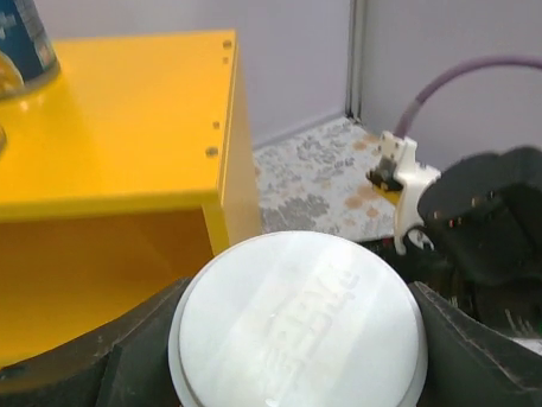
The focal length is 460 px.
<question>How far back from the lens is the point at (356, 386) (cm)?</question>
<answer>It's 10.2cm away.</answer>
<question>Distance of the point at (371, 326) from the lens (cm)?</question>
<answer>11.2cm from the camera.</answer>
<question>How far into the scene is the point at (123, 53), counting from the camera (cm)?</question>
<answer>Roughly 41.6cm from the viewpoint.</answer>
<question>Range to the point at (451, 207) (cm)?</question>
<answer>23.6cm.</answer>
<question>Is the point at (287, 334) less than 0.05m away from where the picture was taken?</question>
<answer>no</answer>
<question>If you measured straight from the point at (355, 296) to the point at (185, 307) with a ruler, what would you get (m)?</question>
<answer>I'd say 0.044m.</answer>
